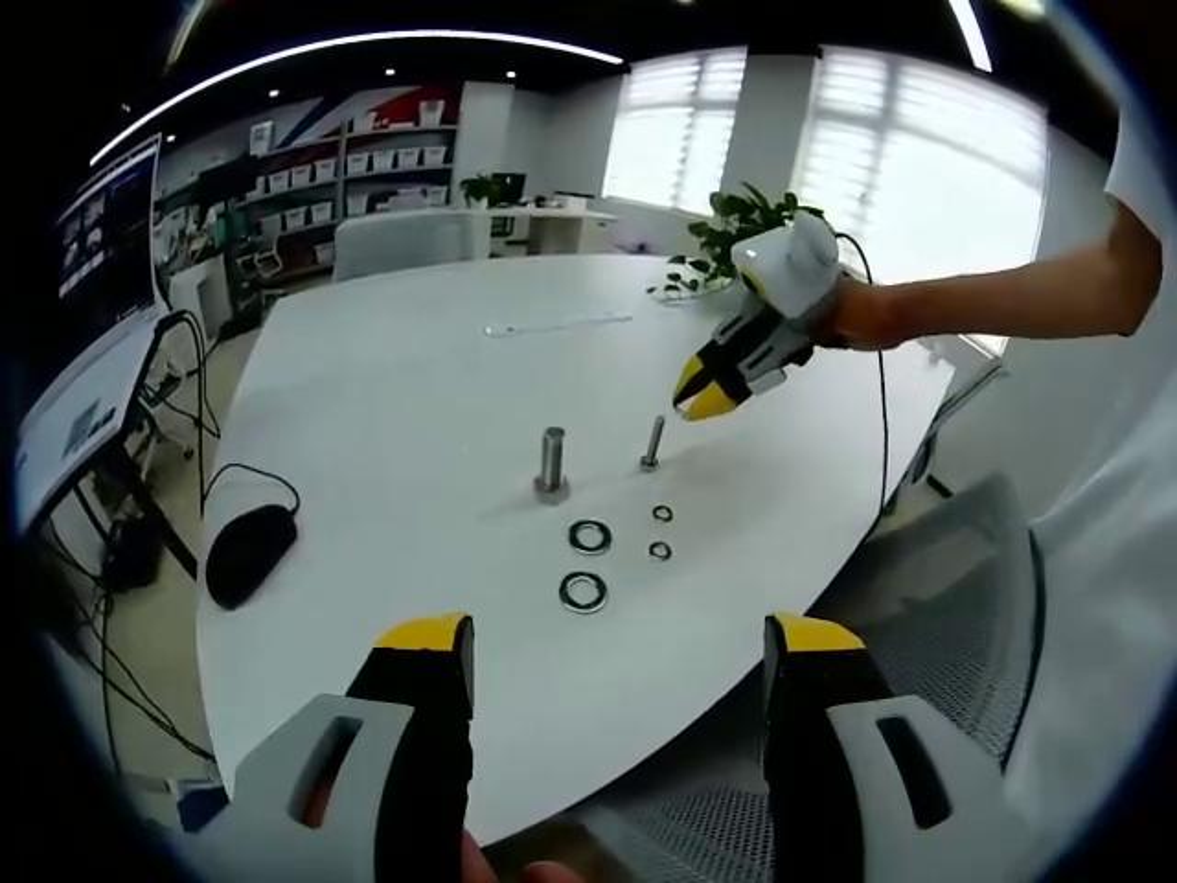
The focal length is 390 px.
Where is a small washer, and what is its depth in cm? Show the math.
Pixel: (578, 578)
Opposite edges: (559, 593), (607, 593)
Apparent size = 607 - 559 = 48 px
Actual size ≈ 3.6 cm
Depth = focal length · actual size / apparent size = 390 · 3.6 / 48 = 29.2 cm
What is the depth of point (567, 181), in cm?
399.2
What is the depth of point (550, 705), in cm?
20.6
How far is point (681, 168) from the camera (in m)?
2.966
